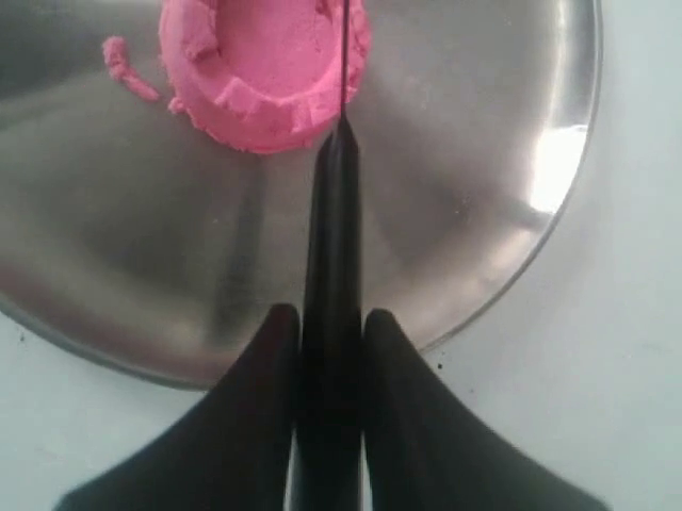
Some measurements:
Prompt: What distance is the spot at (520,58) from the camera at?
Response: About 234 millimeters.

Prompt: Ranking the spot at (549,400) and the spot at (45,265) by distance from the camera, which comes out farther?
Response: The spot at (549,400).

Prompt: Between the spot at (69,78) and the spot at (423,257), which is further from where the shot was taken?
Response: The spot at (423,257).

Prompt: how about the spot at (552,249), is it farther than 500 millimeters from the camera
Response: No.

Prompt: what is distance of the spot at (431,109) to the camera
Response: About 220 millimeters.

Prompt: how far is it the spot at (520,58) to the spot at (69,78)
Response: About 182 millimeters.

